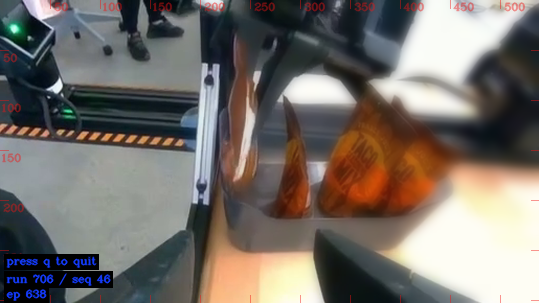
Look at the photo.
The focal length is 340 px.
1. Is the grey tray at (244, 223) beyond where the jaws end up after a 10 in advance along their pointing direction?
No
